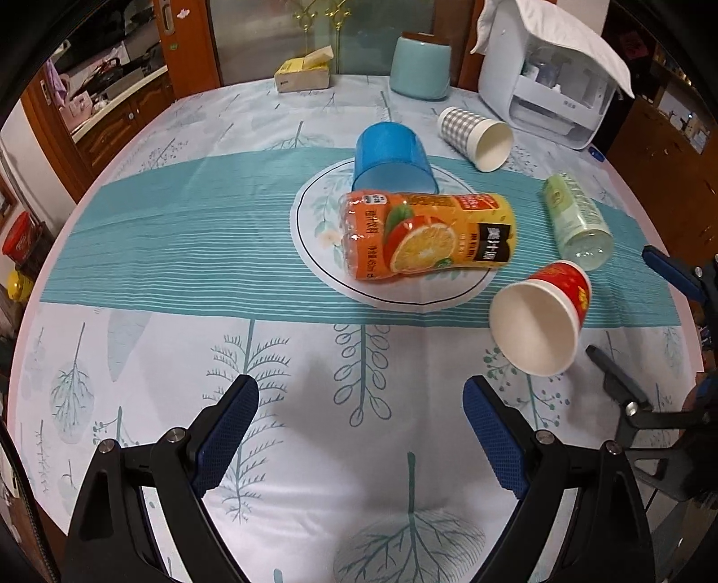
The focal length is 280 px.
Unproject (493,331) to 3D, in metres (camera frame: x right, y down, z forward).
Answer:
(0.101, 0.020, 0.187)

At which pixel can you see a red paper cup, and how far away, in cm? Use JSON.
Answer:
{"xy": [545, 314], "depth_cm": 14.4}

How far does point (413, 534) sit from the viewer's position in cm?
12.5

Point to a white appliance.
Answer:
(543, 80)

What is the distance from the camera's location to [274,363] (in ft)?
0.576

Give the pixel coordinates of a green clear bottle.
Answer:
(576, 220)

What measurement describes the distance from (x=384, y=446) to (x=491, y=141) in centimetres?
34.7

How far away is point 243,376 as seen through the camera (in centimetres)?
10.5

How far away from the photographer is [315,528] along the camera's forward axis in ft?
0.415

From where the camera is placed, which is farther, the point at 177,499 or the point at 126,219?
the point at 126,219

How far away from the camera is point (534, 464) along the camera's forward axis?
0.058m

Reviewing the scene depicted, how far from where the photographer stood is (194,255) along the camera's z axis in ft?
0.702

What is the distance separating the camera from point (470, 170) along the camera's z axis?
0.286 m

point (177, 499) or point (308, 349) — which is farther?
point (308, 349)

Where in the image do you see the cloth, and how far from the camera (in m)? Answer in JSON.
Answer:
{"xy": [313, 250], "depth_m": 0.219}

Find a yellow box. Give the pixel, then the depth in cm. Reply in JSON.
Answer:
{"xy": [303, 72], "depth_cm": 36.2}

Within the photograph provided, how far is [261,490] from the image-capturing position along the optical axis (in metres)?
0.136

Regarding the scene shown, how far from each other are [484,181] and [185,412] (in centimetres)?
36.9

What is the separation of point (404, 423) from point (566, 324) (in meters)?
0.118

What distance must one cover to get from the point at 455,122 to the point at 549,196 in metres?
0.142

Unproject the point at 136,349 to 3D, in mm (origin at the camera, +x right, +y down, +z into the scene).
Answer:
(-182, 37, 171)

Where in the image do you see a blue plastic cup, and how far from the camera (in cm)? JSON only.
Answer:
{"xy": [390, 157], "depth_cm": 19.2}

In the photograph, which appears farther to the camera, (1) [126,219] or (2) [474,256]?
(1) [126,219]
